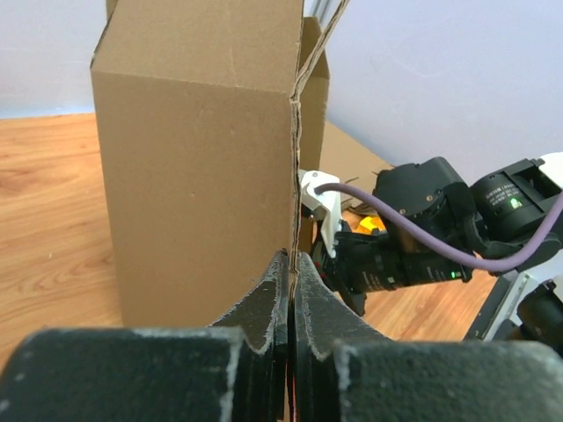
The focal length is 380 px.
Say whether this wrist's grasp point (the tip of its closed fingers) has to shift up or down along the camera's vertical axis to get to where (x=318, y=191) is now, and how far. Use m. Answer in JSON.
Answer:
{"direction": "up", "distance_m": 0.036}

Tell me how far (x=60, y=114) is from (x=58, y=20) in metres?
0.149

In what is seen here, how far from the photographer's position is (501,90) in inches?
28.63

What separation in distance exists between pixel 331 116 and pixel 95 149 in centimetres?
59.8

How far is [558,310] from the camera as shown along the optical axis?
458mm

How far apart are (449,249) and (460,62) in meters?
0.631

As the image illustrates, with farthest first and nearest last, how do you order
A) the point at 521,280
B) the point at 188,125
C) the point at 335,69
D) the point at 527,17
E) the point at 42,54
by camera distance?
the point at 335,69 → the point at 521,280 → the point at 527,17 → the point at 42,54 → the point at 188,125

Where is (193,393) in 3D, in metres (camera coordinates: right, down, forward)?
(-0.007, 0.015, 0.030)

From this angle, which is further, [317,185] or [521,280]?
[521,280]

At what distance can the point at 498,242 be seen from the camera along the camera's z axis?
0.301 meters

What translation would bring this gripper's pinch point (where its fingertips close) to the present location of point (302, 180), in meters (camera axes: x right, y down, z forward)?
(0.015, -0.047, 0.207)

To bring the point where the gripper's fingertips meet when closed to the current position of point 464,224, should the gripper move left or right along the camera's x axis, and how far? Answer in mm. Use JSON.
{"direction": "right", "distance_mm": 141}

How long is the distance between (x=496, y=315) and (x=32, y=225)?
70.9 cm

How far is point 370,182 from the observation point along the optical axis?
32.53 inches

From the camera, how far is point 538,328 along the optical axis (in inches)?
18.70

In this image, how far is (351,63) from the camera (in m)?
0.927

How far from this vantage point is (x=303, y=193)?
333mm

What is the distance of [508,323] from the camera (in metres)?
0.615

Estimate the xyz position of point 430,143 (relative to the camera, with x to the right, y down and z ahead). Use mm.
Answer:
(338, -152, 848)

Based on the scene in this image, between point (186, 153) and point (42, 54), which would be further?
point (42, 54)

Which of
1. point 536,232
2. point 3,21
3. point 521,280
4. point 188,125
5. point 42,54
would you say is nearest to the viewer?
point 188,125

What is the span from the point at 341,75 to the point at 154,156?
0.829m

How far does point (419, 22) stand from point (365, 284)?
0.680 meters

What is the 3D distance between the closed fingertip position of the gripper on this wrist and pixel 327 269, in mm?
204

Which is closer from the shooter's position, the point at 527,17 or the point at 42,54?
the point at 42,54

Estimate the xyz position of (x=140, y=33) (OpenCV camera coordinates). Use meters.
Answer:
(-0.074, -0.094, 0.203)

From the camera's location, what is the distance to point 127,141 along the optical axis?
22.0 cm
